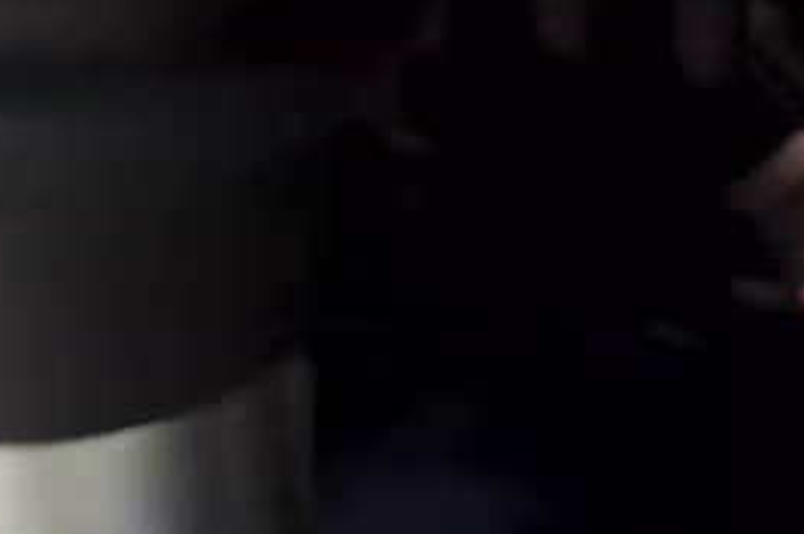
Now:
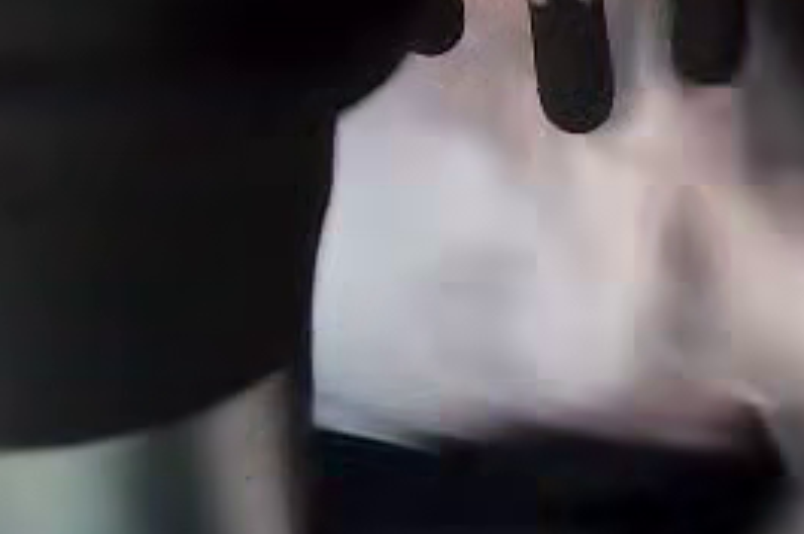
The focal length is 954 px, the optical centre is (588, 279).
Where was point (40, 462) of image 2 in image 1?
on the gripper
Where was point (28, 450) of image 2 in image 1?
on the gripper
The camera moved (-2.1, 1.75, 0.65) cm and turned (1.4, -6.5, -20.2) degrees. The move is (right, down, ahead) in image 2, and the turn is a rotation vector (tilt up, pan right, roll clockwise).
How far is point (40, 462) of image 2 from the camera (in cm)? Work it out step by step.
In image 1: it moves with the camera, so can't triangulate
Estimated depth ≈ 6.2 cm
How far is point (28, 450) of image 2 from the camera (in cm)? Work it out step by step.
In image 1: it moves with the camera, so can't triangulate
Estimated depth ≈ 6.1 cm
